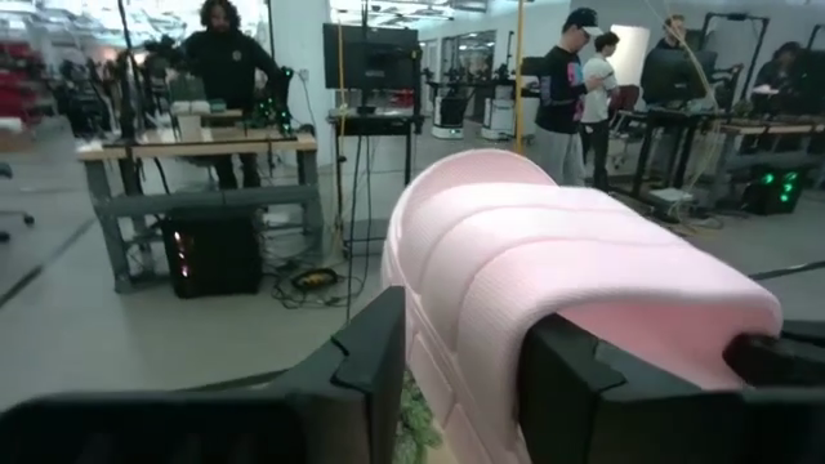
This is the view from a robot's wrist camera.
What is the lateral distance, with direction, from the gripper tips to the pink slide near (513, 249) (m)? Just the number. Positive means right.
+0.013
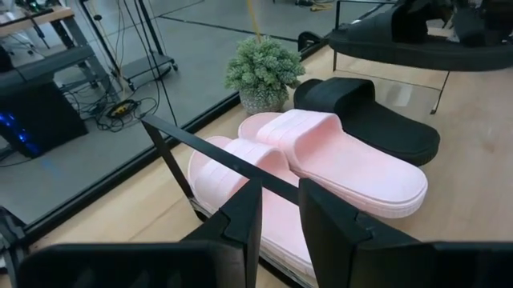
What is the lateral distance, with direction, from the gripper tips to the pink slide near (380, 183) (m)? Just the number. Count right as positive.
+0.122
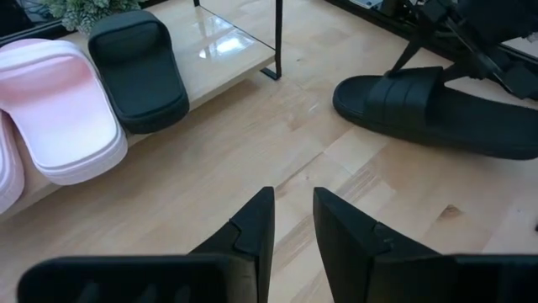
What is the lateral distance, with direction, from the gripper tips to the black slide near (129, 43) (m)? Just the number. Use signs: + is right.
-0.177
